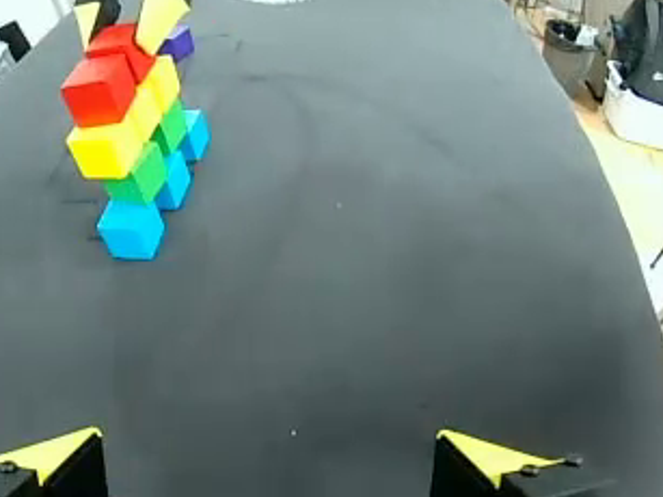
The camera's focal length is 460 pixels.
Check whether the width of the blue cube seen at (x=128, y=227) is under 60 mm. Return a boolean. True
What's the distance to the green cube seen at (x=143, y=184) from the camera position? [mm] ~268 mm.
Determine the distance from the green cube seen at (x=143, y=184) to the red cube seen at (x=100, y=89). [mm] ~68 mm.
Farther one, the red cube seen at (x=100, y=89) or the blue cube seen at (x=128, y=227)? The blue cube.
